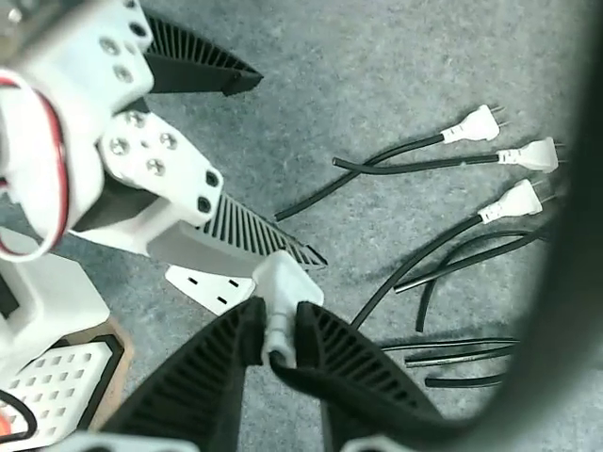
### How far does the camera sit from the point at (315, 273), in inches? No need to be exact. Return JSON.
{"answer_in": 11}

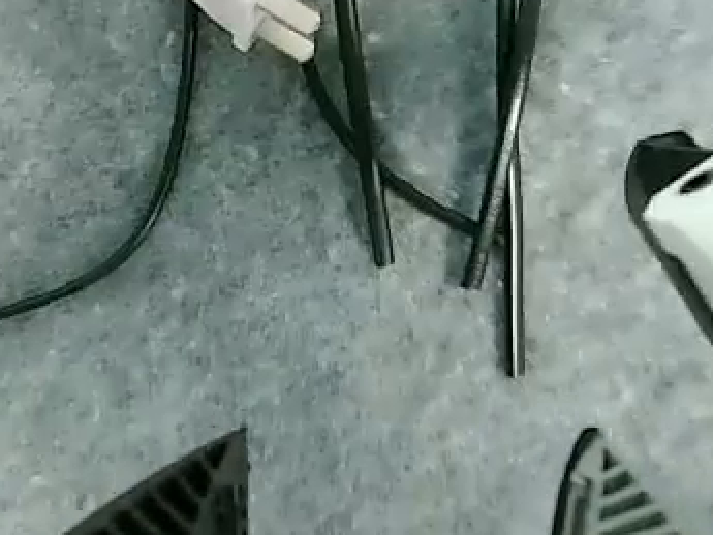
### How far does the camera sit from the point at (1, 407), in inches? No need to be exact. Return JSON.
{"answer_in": 10}

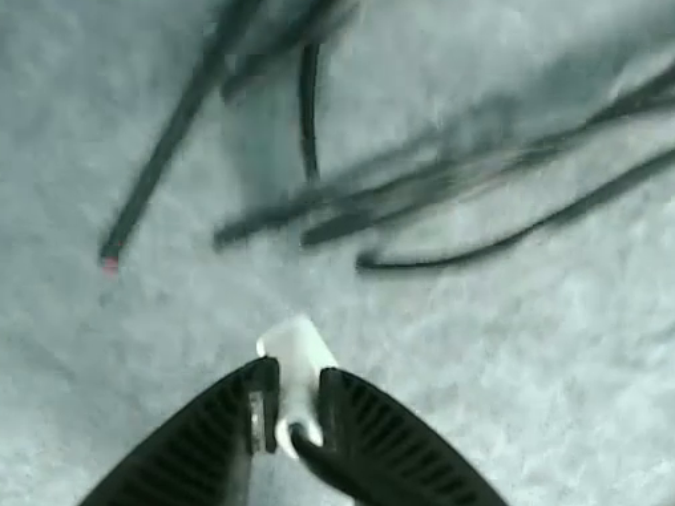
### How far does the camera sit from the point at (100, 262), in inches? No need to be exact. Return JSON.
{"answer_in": 7}

